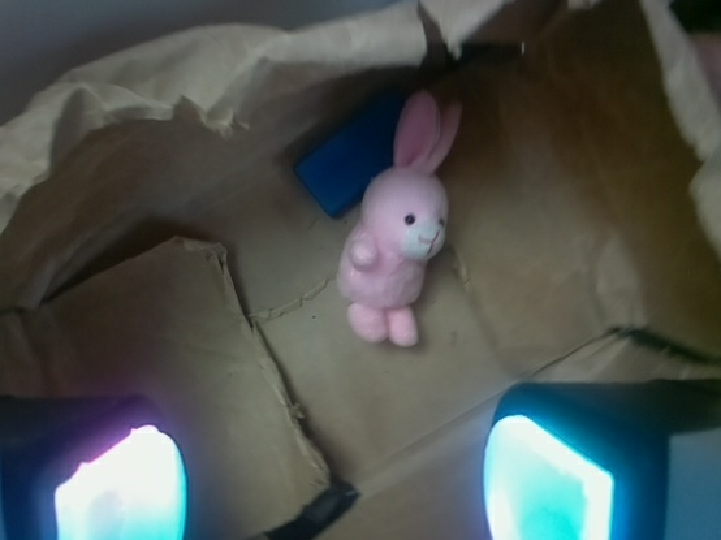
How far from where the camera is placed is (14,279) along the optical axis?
159 mm

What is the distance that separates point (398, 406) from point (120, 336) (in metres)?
0.146

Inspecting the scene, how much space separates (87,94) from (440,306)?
17.7 cm

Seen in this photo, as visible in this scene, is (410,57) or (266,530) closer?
(410,57)

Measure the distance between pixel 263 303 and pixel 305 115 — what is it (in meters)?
0.096

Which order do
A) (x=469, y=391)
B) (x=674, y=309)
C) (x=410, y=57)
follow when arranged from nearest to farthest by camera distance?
1. (x=410, y=57)
2. (x=674, y=309)
3. (x=469, y=391)

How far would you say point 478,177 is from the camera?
0.223 m

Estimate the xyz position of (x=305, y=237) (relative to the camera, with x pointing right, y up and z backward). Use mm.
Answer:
(-28, 17, -218)

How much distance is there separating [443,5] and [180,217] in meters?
0.161

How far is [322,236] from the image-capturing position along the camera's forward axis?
0.717ft

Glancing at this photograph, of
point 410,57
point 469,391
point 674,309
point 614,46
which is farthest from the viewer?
point 469,391

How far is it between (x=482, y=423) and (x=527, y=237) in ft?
0.317

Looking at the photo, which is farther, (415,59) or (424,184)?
(424,184)

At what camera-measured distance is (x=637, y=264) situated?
0.202 meters

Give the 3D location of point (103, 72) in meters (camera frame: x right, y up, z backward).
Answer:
(-0.066, 0.052, -0.102)

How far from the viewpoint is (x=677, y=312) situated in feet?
0.577

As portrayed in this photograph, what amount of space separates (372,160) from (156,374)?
0.152m

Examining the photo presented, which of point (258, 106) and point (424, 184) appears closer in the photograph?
point (258, 106)

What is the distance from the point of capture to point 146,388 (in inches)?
8.16

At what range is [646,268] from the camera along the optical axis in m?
0.196

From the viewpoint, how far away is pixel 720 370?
156mm

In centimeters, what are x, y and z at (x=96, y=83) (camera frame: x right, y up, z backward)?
(-6.5, 4.6, -9.8)

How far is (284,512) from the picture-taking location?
0.204 meters
